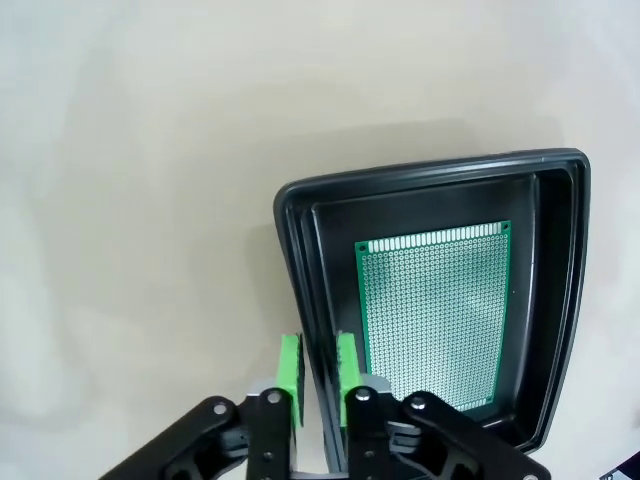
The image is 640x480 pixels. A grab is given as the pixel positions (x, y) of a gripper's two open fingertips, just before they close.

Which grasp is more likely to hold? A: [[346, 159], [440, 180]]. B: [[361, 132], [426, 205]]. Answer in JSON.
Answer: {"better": "B", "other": "too_narrow"}

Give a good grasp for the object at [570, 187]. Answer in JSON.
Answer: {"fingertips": [[438, 110], [449, 215]]}

